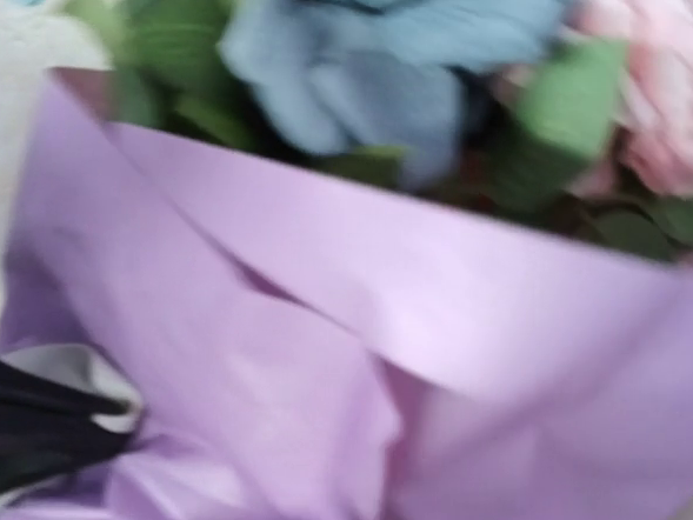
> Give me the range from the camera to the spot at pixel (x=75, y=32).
40.5 centimeters
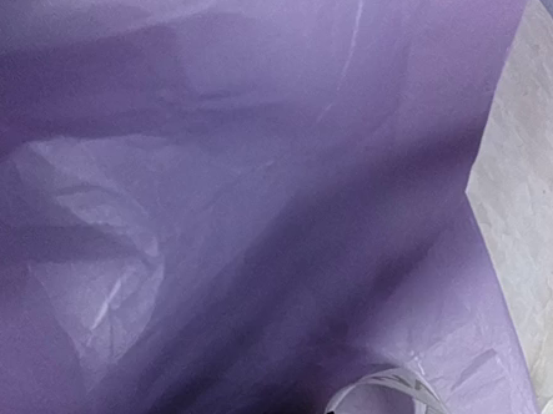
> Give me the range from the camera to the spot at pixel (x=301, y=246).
15.2 centimeters
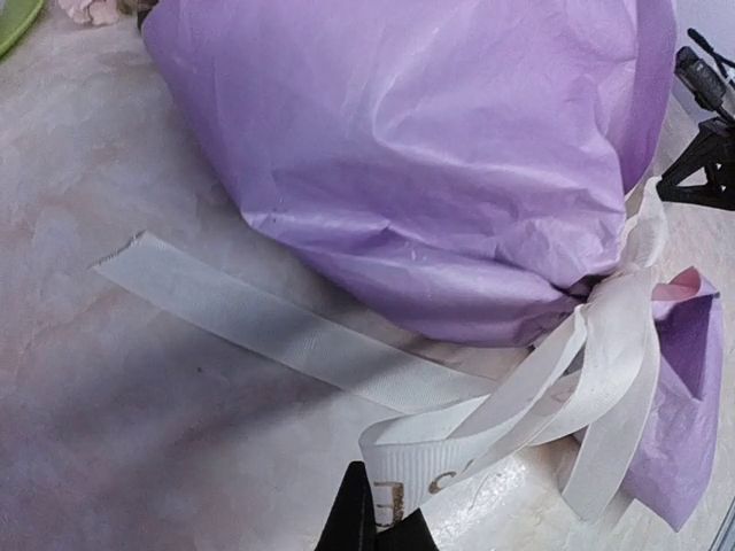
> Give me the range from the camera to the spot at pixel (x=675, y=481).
13.0 centimeters
